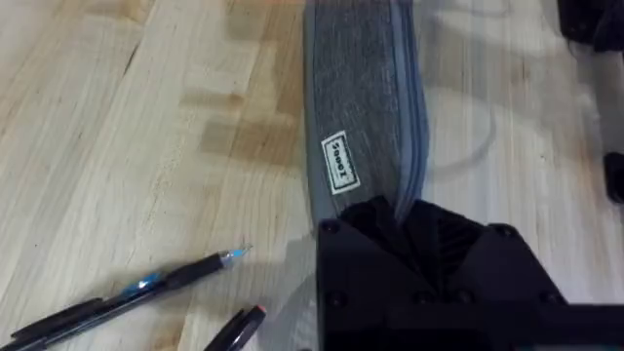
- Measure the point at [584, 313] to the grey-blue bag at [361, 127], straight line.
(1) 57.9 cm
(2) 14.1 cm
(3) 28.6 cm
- (2)
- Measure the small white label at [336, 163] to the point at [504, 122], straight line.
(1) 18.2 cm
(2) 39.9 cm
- (1)
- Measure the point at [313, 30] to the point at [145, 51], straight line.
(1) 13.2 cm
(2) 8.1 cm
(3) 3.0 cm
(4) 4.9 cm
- (1)
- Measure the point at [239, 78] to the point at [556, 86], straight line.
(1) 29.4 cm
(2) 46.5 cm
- (1)
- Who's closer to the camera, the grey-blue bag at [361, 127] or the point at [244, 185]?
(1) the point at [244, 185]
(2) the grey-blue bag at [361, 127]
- (2)
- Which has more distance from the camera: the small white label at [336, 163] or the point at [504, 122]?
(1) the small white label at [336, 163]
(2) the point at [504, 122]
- (2)
